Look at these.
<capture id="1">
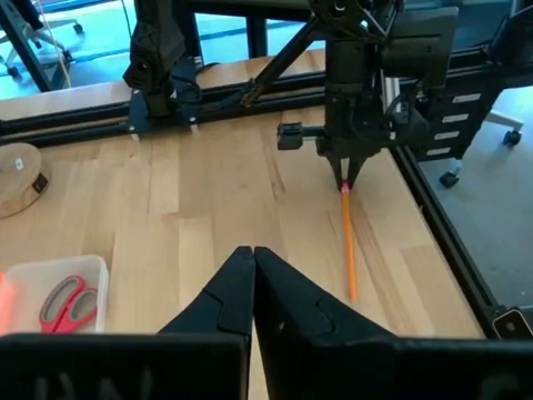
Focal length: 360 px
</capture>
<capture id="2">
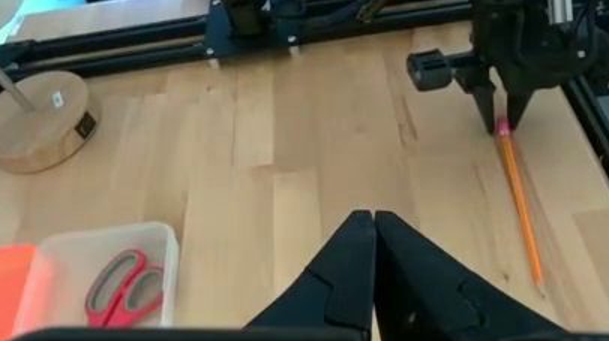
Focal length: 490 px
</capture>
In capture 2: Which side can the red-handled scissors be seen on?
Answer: left
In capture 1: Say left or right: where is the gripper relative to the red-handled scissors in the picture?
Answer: right
